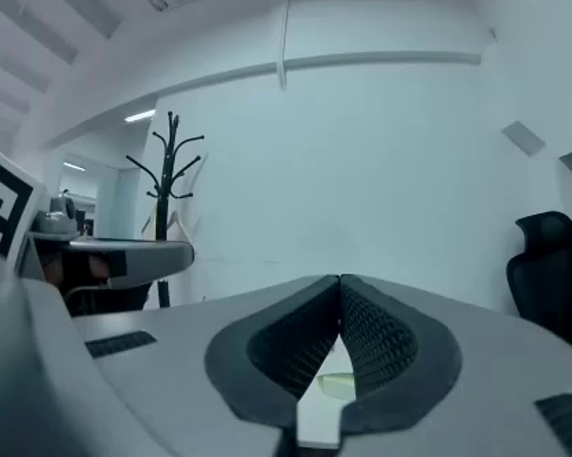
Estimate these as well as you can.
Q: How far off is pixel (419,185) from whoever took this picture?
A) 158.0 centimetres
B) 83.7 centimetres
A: B
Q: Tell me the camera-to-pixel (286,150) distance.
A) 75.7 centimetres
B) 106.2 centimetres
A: B
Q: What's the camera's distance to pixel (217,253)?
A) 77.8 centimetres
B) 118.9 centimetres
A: B
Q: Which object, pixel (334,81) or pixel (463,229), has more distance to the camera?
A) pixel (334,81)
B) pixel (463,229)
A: A
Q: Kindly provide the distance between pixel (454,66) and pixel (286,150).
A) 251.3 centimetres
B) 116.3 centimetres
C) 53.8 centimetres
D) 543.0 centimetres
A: B
